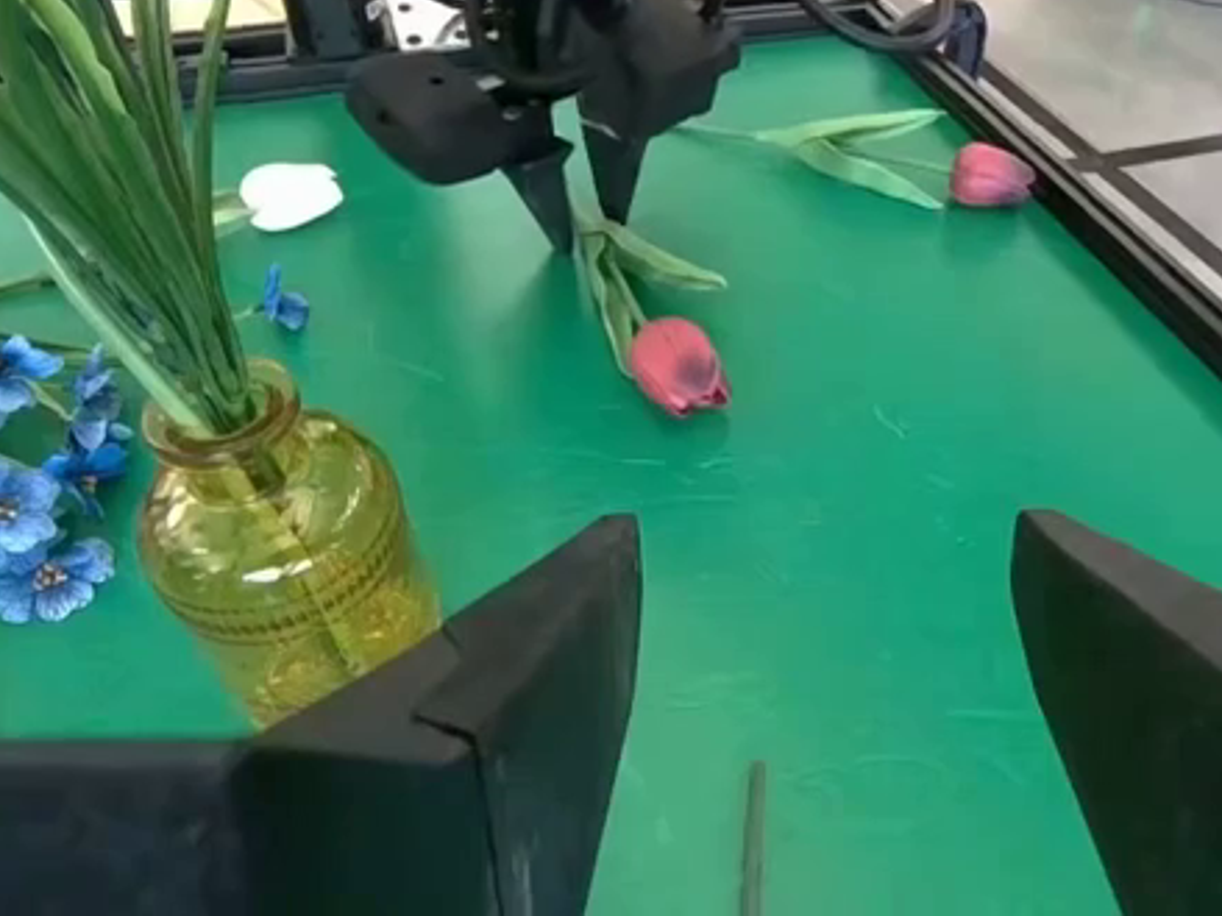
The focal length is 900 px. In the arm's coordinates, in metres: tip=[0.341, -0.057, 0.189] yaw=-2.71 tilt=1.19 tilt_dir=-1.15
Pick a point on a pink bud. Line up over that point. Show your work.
Pink bud: at (672, 357)
Spot straight below the gripper: below the image
Error right in the image ≈ -0.028 m
Error up in the image ≈ 0.223 m
Image right, in the arm's axes = (cos(yaw), sin(yaw)) = (cos(-2.71), sin(-2.71)) = (-0.908, -0.418)
Image up, in the arm's axes = (-sin(yaw), cos(yaw)) = (0.418, -0.908)
Move = error right × image right + error up × image up = -0.028 × (-0.908, -0.418) + 0.223 × (0.418, -0.908) = (0.119, -0.191) m
New position = tip + move = (0.341, -0.057) + (0.119, -0.191) = (0.460, -0.248) m
Length of the move = √(0.119² + (-0.191)²) = 0.225 m
Lined up already (within 0.02 m)? 0.225 ≥ 0.02, so no
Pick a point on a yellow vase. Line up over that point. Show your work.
Yellow vase: at (276, 549)
Spot straight below the gripper: below the image
Error right in the image ≈ -0.117 m
Error up in the image ≈ 0.069 m
Image right, in the arm's axes = (cos(yaw), sin(yaw)) = (cos(-2.71), sin(-2.71)) = (-0.908, -0.418)
Image up, in the arm's axes = (-sin(yaw), cos(yaw)) = (0.418, -0.908)
Move = error right × image right + error up × image up = -0.117 × (-0.908, -0.418) + 0.069 × (0.418, -0.908) = (0.135, -0.014) m
New position = tip + move = (0.341, -0.057) + (0.135, -0.014) = (0.476, -0.071) m
Length of the move = √(0.135² + (-0.014)²) = 0.136 m
Lined up already (within 0.02 m)? 0.136 ≥ 0.02, so no
